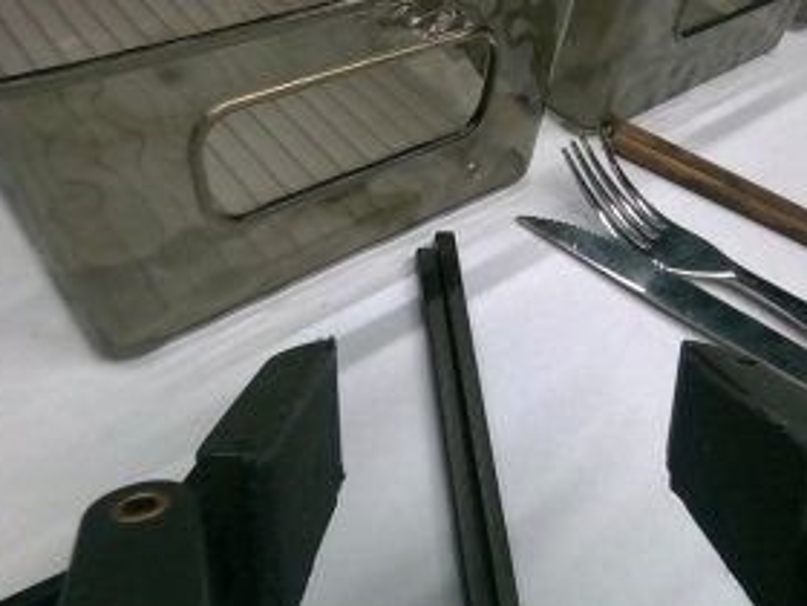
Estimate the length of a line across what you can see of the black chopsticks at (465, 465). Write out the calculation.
True size ~ 1.1 cm
Edge pixels: (445, 469), (491, 461)
Apparent size = sqrt((491 - 445)**2 + (469 - 461)**2) = 47 px
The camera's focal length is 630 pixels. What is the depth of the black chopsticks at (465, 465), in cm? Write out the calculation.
Distance from the camera = focal length * true size / apparent size = 630 * 1.1 / 47 = 14.7 cm
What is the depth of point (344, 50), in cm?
13.4
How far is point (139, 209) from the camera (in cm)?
12.9
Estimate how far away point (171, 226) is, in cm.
13.7
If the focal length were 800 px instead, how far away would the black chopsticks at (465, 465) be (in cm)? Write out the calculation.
Distance from the camera = focal length * true size / apparent size = 800 * 1.1 / 47 = 18.7 cm
